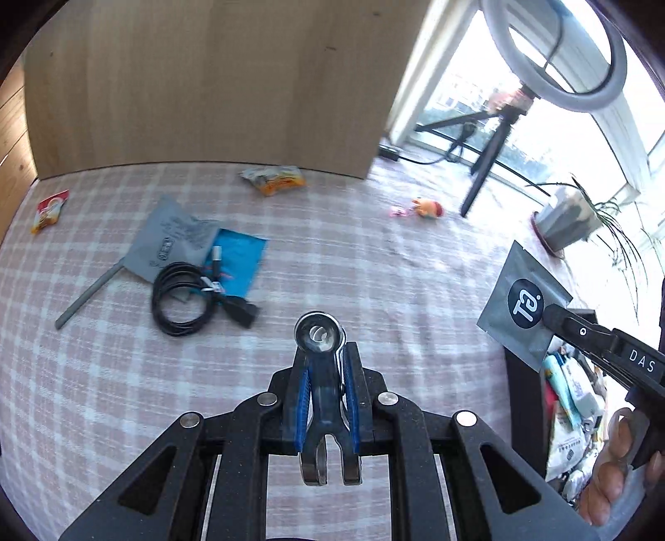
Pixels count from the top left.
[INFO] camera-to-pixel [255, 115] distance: 0.218 metres
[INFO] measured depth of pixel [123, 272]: 0.175 metres
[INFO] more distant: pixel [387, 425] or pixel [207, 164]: pixel [207, 164]
